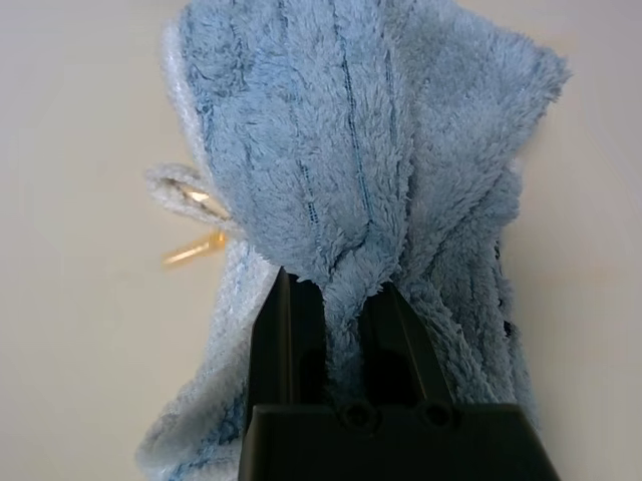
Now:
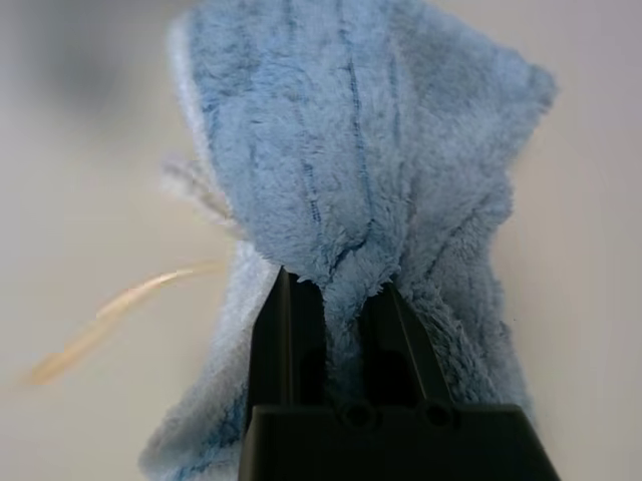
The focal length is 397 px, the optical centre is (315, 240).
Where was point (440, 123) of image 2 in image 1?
moved
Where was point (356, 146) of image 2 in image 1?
moved
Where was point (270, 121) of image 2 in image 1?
moved
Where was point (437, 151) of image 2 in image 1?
moved
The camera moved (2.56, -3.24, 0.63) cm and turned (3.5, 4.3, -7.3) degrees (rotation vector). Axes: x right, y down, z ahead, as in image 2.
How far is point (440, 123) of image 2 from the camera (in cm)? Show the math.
Match in image 1: it moved, so can't triangulate
Estimated depth ≈ 12.9 cm
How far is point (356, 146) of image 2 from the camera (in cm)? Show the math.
Match in image 1: it moved, so can't triangulate
Estimated depth ≈ 11.5 cm
